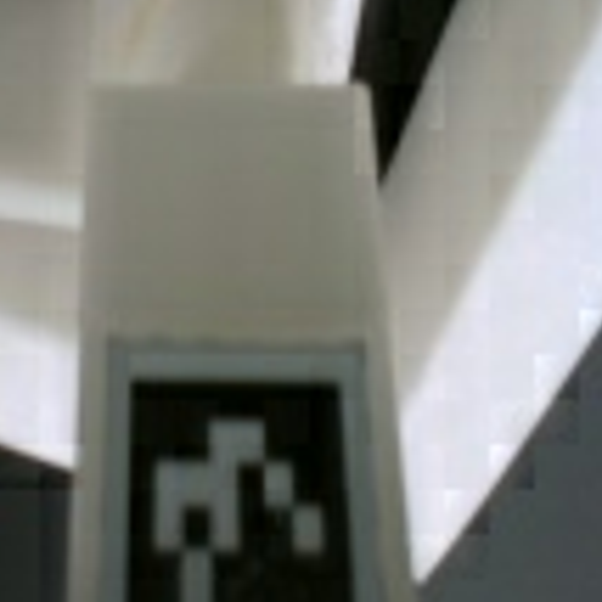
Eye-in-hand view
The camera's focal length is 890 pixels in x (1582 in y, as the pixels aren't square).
Looking through the camera, pixel (464, 182) is about 5.1 inches away.
Pixel (53, 160) sits 4.8 inches from the camera.
The camera's distance to pixel (542, 582) is greater than its distance to pixel (182, 30) by 4.5 inches.
Measured point to point, pixel (464, 182) and pixel (542, 582) are 4.2 inches apart.
